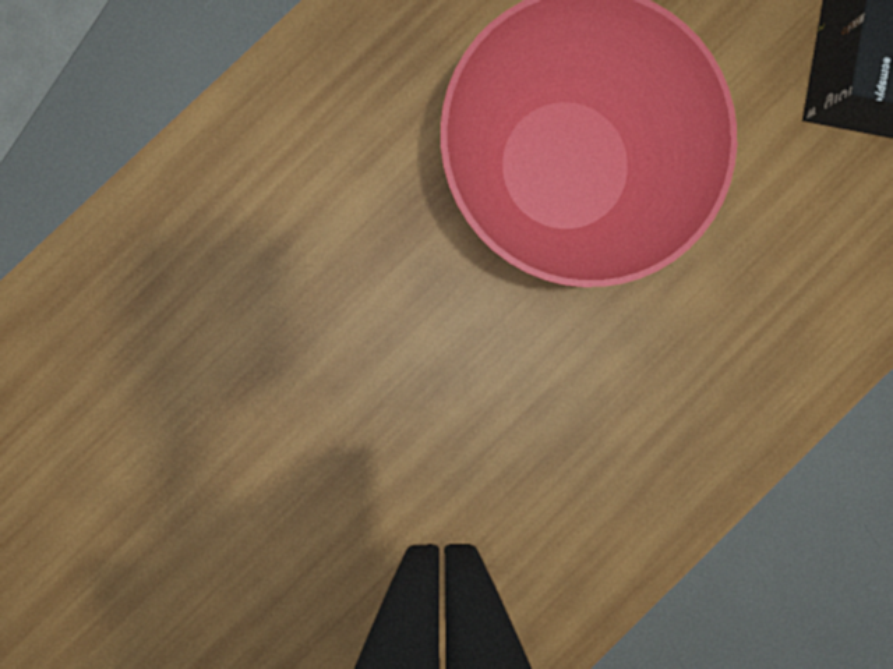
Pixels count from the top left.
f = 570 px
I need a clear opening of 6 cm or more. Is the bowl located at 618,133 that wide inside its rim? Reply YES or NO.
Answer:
YES
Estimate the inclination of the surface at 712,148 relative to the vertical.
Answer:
~28 deg
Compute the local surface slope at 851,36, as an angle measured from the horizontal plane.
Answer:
~90 deg
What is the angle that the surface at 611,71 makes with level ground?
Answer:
~51 deg
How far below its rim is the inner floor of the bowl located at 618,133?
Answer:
~3 cm
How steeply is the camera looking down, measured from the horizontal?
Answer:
~87 deg
